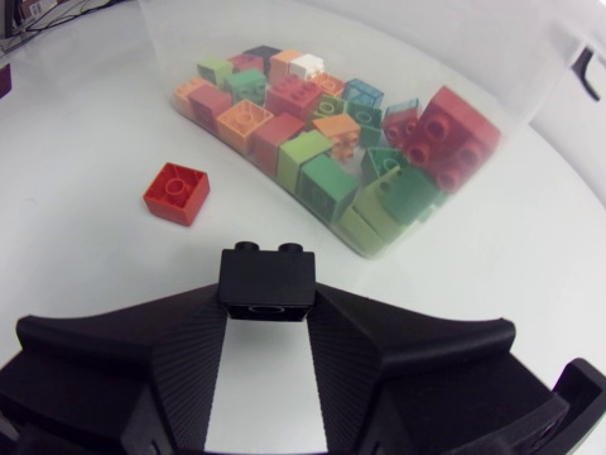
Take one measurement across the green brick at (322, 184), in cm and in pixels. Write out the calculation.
Physical span ~ 3.4 cm
Endpoints: (302, 167), (347, 205)
Span in pixels = sqrt((347 - 302)**2 + (205 - 167)**2) = 59 px
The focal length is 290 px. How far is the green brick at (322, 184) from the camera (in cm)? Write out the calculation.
Distance from the camera = focal length * physical span / span in pixels = 290 * 3.4 / 59 = 16.7 cm
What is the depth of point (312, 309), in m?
0.094
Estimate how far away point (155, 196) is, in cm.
17.7
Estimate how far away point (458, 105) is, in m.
0.071
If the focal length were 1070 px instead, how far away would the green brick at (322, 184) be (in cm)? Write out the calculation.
Distance from the camera = focal length * physical span / span in pixels = 1070 * 3.4 / 59 = 61.7 cm
